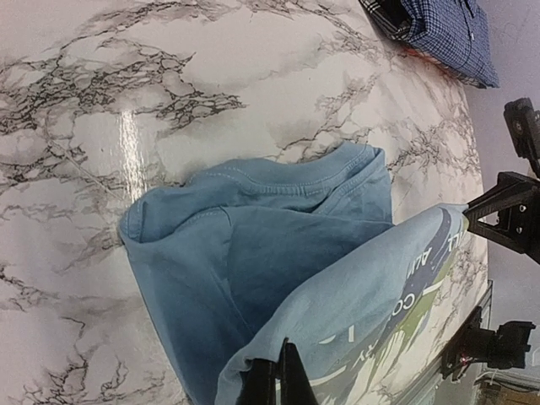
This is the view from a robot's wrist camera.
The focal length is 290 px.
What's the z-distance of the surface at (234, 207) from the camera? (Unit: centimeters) 18.8 cm.
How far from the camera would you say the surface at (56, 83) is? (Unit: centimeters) 13.4 cm.
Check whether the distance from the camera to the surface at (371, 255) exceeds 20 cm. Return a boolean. False
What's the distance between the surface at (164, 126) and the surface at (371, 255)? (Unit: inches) 5.9 in.
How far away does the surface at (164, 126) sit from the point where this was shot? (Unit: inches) 6.9 in.
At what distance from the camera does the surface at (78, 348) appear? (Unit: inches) 5.4 in.
